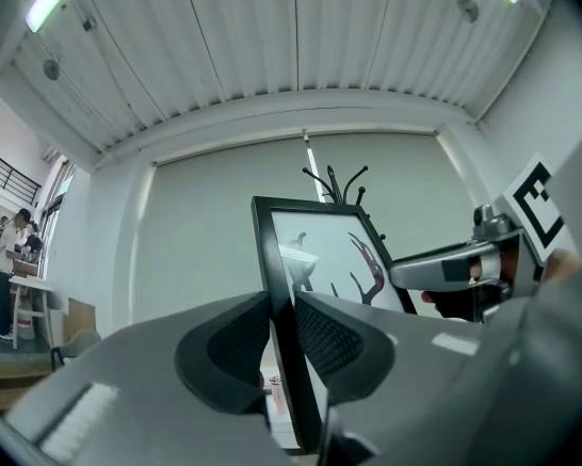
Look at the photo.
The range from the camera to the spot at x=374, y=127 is 1.4 m.
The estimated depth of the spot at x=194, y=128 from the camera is 1.3 m.
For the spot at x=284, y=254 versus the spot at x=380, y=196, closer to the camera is the spot at x=284, y=254.
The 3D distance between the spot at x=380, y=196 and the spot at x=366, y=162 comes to 0.4 m.
